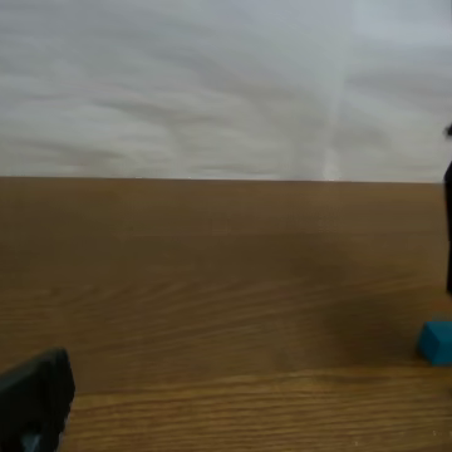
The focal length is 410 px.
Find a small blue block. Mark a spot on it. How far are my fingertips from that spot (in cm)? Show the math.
Where the fingertips would meet: at (263, 377), depth ≈ 9.6 cm
Small blue block: at (442, 339), depth ≈ 34.0 cm
Ahead = object depth - fingertip depth = 34.0 - 9.6 = 24.4 cm
Right of the fingertips ≈ 15.1 cm
Down from the fingertips ≈ 5.9 cm
Distance = √(ahead² + right² + down²) = √(24.4² + 15.1² + 5.9²) = 29.3 cm
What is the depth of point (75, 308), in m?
0.366
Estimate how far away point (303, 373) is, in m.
0.328
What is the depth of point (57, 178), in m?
0.593
